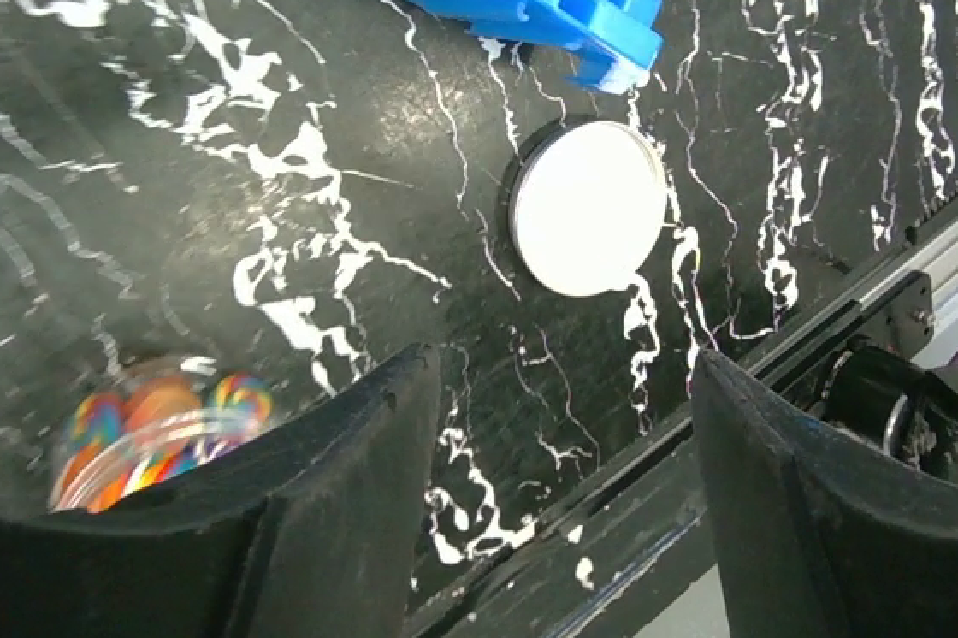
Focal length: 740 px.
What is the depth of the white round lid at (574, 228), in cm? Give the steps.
Physical span: about 8.6 cm
Endpoints: (554, 291), (610, 120)
Span in pixels = sqrt((610 - 554)^2 + (291 - 120)^2) = 180 px
Depth = focal length * physical span / span in pixels = 740 * 8.6 / 180 = 35.4 cm
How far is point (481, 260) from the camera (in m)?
0.342
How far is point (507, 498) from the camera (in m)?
0.399
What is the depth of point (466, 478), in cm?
37.8
